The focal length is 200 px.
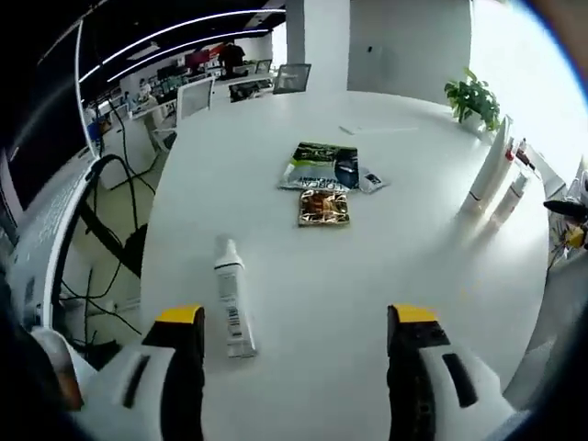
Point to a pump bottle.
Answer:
[512,197]

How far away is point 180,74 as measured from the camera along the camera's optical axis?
2.573 metres

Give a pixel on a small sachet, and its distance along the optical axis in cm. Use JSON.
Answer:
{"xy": [372, 181], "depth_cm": 28.3}

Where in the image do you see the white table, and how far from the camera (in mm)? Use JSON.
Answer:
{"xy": [367, 276], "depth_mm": 183}

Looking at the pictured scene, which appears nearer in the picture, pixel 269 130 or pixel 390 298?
pixel 390 298

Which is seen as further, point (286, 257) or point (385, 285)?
point (286, 257)

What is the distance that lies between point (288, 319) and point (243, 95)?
2.485 metres

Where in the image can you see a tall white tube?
(487, 174)

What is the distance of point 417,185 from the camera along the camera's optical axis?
28.4 centimetres

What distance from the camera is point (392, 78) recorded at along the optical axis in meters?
2.123

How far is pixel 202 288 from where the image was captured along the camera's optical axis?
0.178 metres

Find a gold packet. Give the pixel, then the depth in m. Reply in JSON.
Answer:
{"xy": [323, 208], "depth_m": 0.247}

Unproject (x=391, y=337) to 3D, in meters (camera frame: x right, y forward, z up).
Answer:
(0.050, 0.080, -0.062)

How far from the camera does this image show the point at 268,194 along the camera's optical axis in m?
0.274

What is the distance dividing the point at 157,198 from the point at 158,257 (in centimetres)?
14.2

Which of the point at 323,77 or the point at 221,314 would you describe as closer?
the point at 221,314

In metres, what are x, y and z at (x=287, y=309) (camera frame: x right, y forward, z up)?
(-0.010, 0.165, -0.081)

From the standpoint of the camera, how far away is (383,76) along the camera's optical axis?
2.232 metres

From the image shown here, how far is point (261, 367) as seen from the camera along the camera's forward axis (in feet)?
0.417

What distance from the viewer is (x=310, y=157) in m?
0.336

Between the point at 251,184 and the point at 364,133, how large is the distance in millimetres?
315

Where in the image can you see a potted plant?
[473, 96]

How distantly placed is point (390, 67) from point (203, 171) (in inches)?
127.94
